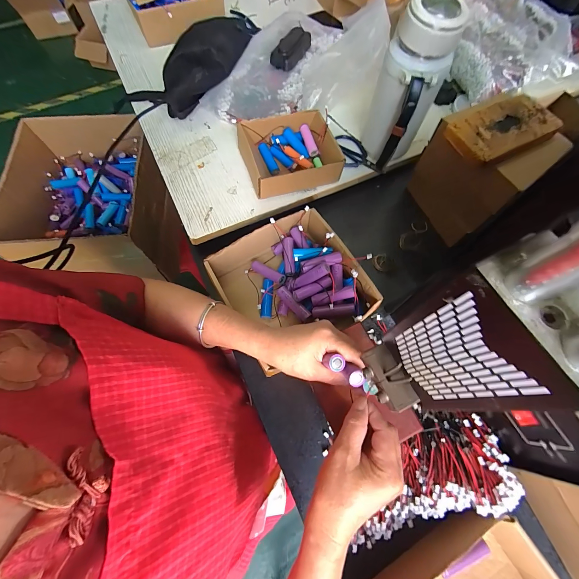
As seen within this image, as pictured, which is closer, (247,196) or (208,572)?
(208,572)

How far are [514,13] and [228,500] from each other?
1123 mm

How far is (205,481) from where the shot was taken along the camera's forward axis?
230 mm

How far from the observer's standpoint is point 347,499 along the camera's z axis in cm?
23.0

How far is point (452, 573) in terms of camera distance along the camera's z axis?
330 millimetres

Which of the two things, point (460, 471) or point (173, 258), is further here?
point (173, 258)

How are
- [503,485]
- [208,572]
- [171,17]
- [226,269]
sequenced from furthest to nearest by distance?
[171,17] > [226,269] > [503,485] > [208,572]

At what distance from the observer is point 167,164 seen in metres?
0.54

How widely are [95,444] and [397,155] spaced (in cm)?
60.4

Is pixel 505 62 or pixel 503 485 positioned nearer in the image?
pixel 503 485

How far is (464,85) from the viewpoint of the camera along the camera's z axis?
1.977 ft

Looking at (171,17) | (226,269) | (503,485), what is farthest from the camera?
(171,17)

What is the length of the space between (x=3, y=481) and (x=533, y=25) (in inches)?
44.34

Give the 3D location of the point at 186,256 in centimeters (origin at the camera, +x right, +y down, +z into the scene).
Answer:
(-23.3, -7.5, 62.5)

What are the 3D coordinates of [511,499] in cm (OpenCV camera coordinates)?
(24.9, 23.6, 31.0)

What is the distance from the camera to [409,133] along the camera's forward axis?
1.640 feet

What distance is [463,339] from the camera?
143 mm

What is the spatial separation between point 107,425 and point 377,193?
571 millimetres

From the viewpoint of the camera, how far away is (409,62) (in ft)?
1.33

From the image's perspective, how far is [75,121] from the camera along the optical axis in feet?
2.19

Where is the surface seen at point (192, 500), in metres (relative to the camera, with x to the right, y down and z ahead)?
(-0.076, 0.164, 0.215)

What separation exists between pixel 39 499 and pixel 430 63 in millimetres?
598

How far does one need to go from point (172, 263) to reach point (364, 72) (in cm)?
54.2
